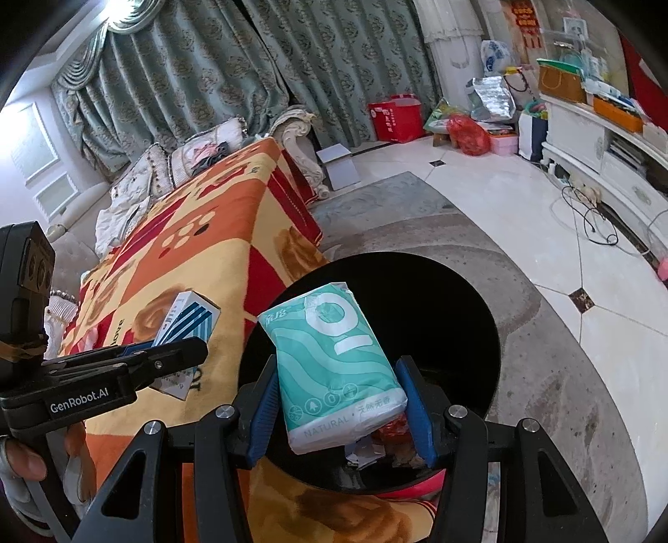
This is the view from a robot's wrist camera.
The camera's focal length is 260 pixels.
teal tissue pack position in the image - (336,368)
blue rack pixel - No blue rack in this image
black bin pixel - (480,318)
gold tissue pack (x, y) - No gold tissue pack in this image
